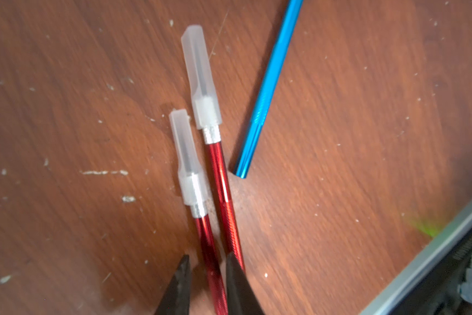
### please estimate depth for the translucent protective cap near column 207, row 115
I'd say 9.0 cm.

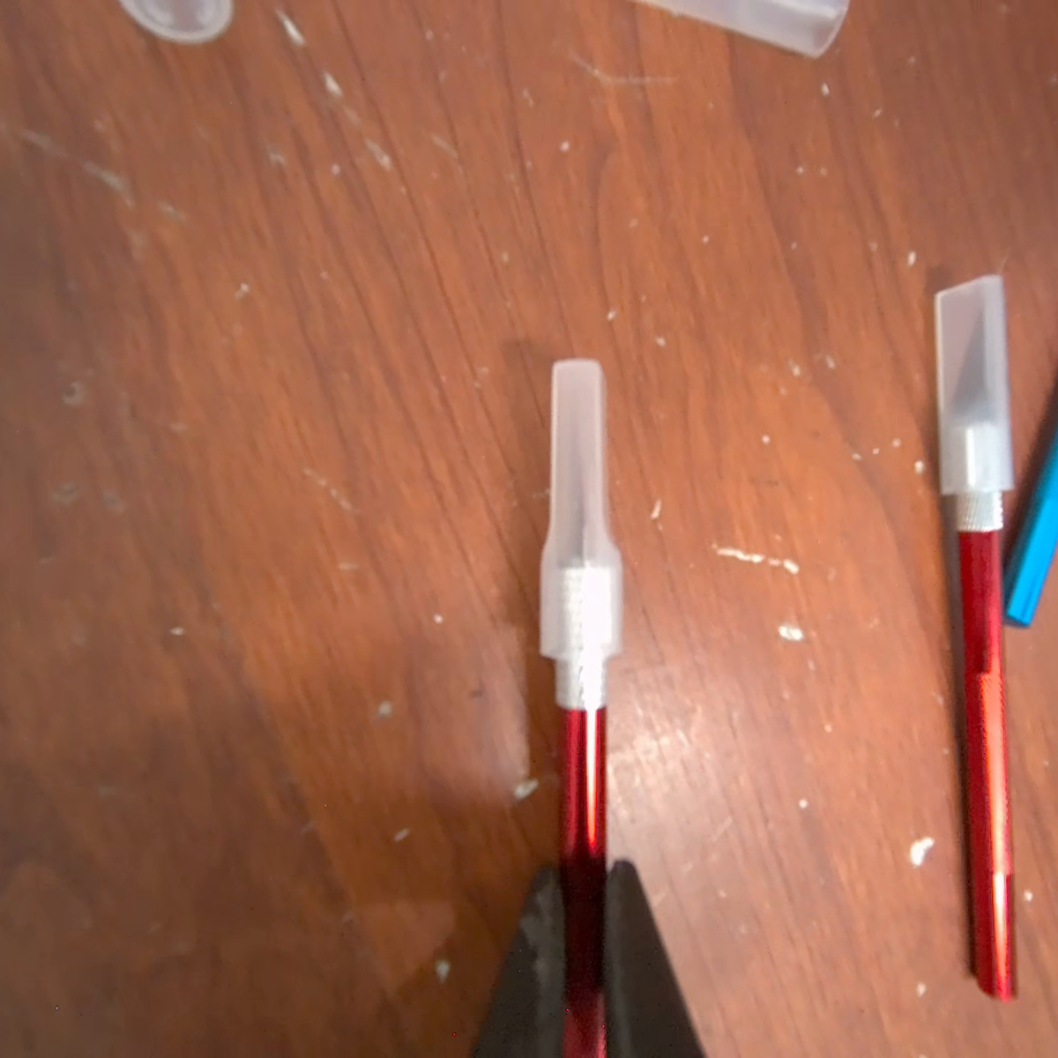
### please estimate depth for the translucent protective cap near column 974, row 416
I'd say 12.5 cm.

